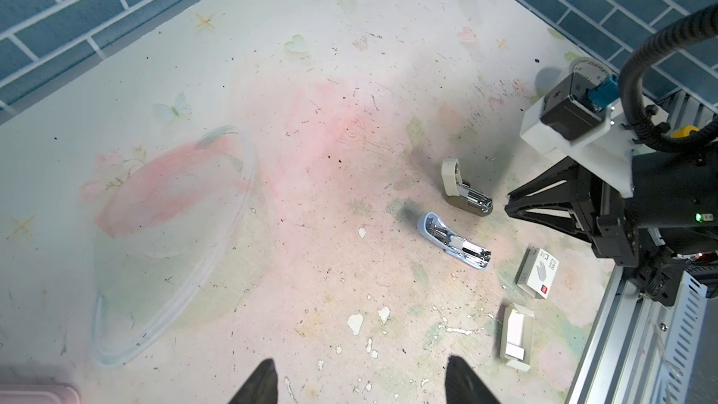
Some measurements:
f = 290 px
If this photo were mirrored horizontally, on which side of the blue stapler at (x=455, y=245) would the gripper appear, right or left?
right
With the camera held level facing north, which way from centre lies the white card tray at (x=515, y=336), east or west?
east
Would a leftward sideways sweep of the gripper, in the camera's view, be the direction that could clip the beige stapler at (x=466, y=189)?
no
